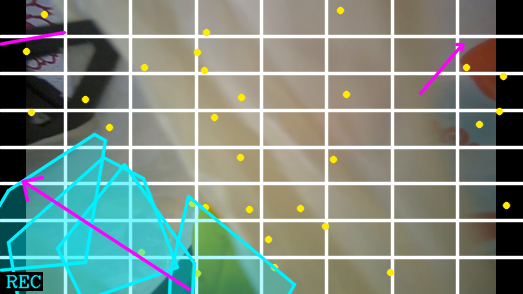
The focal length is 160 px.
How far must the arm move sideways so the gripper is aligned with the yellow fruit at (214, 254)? Taken left-right from the claw, the yellow fruit at (214, 254) is located 17 mm to the left.
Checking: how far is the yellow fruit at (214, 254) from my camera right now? Measured from the camera, the yellow fruit at (214, 254) is 65 mm away.
